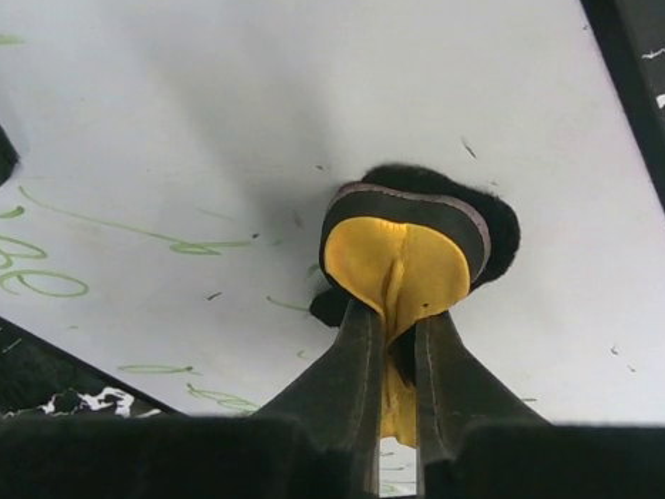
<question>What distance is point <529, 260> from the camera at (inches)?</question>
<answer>The camera is 5.8 inches from point <529, 260>.</answer>
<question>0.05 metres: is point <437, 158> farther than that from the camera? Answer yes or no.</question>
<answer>yes</answer>
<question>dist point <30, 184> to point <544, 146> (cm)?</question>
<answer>Approximately 11.9 centimetres.</answer>
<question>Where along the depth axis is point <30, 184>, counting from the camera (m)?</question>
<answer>About 0.155 metres.</answer>
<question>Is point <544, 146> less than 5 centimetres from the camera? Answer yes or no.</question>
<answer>no</answer>
